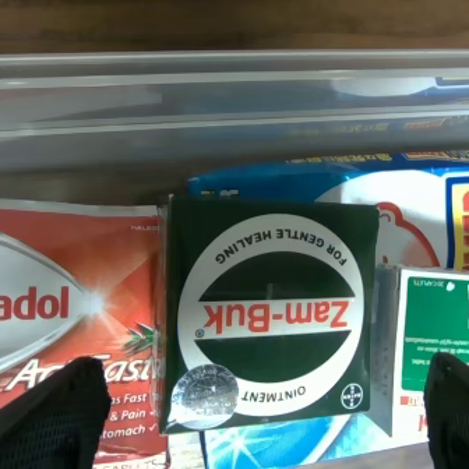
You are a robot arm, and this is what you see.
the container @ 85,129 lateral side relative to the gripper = left
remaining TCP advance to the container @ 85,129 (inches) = 4
